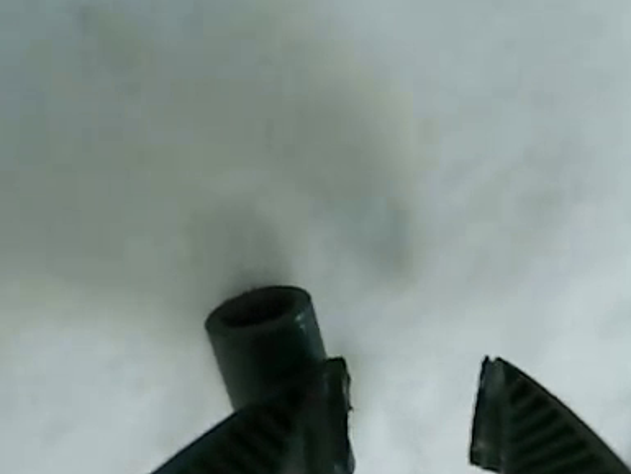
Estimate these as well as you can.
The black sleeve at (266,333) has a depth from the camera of 5 inches.
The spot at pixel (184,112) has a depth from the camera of 5 inches.
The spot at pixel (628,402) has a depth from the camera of 7 inches.
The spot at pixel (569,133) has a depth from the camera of 6 inches.
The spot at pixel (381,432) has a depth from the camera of 6 inches.
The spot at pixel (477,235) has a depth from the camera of 6 inches.
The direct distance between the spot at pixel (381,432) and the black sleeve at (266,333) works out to 2 inches.
